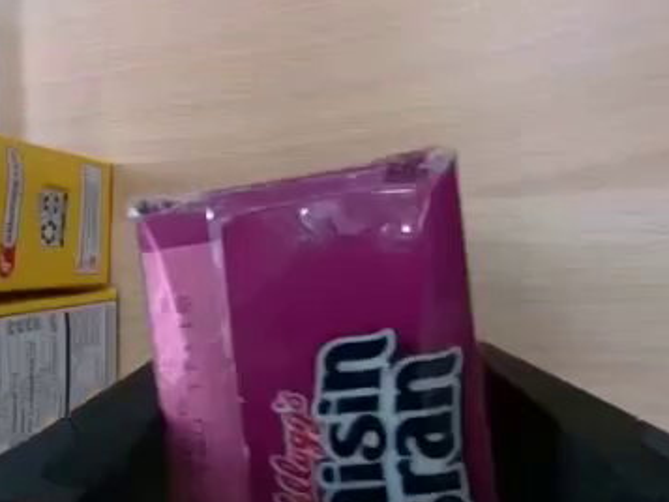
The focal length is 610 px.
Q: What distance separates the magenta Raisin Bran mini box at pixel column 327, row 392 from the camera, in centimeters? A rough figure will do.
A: 7 cm.
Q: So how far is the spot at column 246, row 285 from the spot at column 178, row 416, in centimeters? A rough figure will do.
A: 2 cm.
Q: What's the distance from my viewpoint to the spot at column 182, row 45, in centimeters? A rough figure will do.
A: 21 cm.
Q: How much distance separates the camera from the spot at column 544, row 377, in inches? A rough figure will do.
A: 4 in.
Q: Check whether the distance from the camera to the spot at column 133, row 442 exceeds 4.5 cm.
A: Yes.
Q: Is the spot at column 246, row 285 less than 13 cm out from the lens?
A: Yes.
